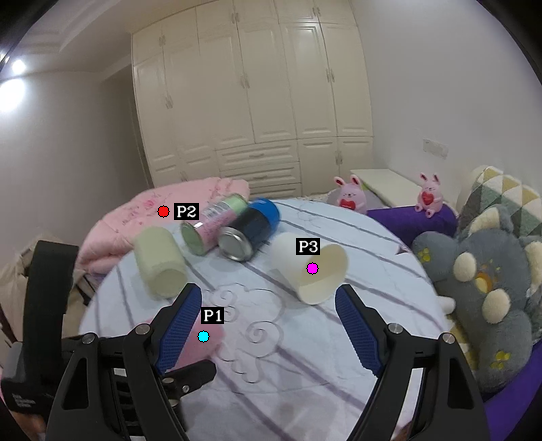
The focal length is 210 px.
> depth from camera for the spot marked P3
21.2 cm
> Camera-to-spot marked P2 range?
106.0 cm
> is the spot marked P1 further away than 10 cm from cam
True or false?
true
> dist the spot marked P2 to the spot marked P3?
106.7 cm
